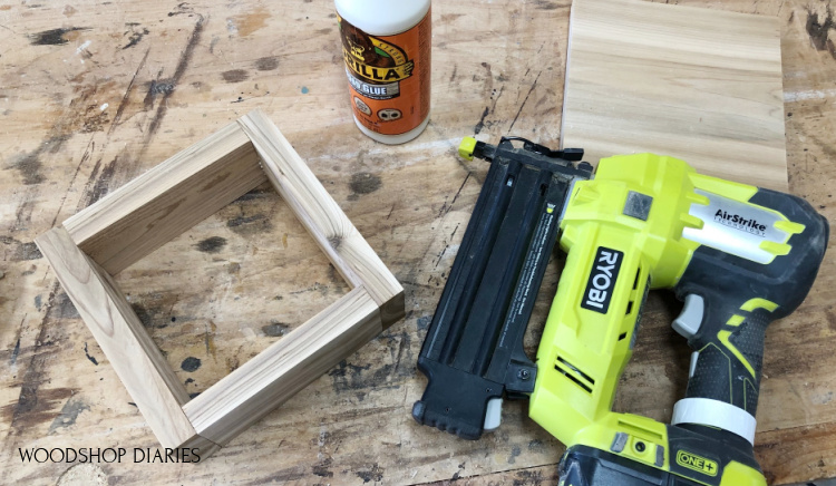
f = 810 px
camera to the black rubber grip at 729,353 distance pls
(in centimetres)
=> approximately 53.8 cm
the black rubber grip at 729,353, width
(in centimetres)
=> approximately 4.8 cm
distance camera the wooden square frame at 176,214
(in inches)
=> approximately 23.2 in
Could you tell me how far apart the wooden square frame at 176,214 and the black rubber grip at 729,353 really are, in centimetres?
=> approximately 39.6 cm
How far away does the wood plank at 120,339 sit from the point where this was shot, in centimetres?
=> approximately 52.5 cm
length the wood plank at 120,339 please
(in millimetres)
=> approximately 165 mm
